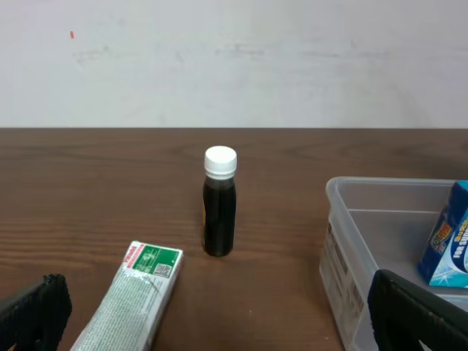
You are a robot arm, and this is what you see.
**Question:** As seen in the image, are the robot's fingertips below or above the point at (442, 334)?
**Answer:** Above.

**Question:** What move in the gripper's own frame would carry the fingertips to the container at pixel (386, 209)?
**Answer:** Right 162 millimeters, down 83 millimeters and forward 178 millimeters.

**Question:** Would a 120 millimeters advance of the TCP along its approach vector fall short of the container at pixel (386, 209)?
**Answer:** Yes.

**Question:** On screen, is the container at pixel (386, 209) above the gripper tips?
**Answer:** Yes.

